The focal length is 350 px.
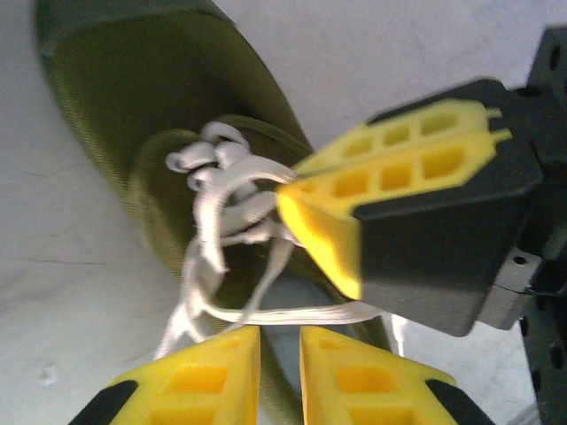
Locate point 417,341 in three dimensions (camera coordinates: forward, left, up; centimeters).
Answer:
(24.5, -9.9, -9.1)

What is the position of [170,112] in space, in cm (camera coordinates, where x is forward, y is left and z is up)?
(15.4, 4.8, 4.5)

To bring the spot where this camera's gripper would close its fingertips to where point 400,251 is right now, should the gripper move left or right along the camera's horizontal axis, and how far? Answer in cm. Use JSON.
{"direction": "right", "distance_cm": 2.9}

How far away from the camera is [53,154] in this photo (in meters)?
0.17

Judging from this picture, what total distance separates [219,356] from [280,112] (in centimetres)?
13.1

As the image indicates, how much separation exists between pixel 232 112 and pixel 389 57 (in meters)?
0.16

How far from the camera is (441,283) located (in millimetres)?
89

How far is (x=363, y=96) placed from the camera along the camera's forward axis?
0.25 meters

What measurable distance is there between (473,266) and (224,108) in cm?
12.7

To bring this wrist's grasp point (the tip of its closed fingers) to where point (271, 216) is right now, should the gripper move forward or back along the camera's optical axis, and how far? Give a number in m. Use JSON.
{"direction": "forward", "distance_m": 0.042}

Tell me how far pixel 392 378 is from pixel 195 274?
0.282 ft

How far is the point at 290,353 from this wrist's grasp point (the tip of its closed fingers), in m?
0.07

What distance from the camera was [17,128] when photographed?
16.3 cm

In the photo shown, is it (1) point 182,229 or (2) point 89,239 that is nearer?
(1) point 182,229

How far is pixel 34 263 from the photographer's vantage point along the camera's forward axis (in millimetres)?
160

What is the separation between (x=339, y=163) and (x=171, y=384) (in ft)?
0.24

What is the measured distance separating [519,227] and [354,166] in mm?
43

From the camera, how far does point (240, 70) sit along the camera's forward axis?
0.17 metres

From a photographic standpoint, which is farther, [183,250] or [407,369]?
[183,250]

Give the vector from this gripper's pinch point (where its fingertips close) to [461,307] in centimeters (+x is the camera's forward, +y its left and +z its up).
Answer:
(0.1, -4.9, 1.0)

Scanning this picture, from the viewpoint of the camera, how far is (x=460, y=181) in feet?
0.25

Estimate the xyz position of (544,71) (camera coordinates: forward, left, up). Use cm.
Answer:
(10.2, -7.9, 4.2)

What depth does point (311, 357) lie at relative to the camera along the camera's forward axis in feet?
0.24

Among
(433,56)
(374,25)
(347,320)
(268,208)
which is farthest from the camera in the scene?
(433,56)

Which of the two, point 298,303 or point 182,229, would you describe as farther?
point 298,303

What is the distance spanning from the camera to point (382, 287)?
9.7 cm

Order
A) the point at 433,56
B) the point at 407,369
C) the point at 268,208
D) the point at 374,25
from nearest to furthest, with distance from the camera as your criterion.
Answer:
the point at 407,369, the point at 268,208, the point at 374,25, the point at 433,56
